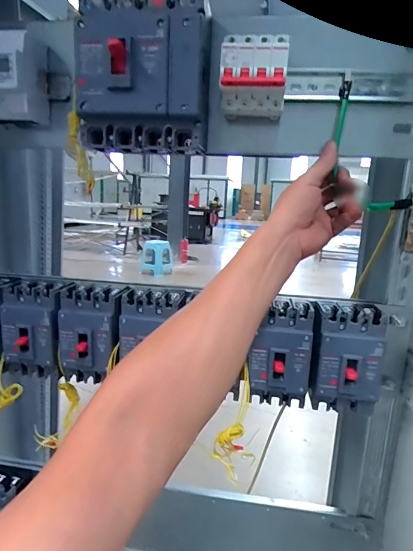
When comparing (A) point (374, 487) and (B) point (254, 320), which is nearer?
(B) point (254, 320)

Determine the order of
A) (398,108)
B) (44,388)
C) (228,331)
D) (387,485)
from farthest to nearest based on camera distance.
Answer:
(44,388) → (387,485) → (398,108) → (228,331)

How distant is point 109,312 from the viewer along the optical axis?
1.551 feet

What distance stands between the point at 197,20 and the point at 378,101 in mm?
231

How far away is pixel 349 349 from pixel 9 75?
519 millimetres

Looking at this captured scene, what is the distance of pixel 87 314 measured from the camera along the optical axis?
474mm

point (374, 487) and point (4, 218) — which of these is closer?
point (374, 487)

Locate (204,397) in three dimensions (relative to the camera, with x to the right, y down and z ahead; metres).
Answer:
(-0.002, 0.105, 0.313)

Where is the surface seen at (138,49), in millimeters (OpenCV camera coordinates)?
(-74, -244, 392)

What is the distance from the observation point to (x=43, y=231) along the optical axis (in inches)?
34.14

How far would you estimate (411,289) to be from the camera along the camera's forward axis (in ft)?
1.568

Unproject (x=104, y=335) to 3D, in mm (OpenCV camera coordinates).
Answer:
(-134, 80, 478)

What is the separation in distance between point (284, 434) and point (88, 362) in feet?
4.738

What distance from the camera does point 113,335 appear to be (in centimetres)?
47.9

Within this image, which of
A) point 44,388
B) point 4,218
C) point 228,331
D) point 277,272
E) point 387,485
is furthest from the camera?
point 44,388

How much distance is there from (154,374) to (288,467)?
5.264 ft

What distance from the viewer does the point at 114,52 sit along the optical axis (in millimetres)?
390

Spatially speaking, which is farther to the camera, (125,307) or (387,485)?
(387,485)

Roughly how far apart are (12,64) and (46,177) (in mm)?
460

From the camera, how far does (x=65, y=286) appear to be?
1.668ft

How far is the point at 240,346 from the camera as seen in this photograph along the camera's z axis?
337 mm

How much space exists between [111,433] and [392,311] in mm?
391

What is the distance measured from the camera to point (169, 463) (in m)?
0.290
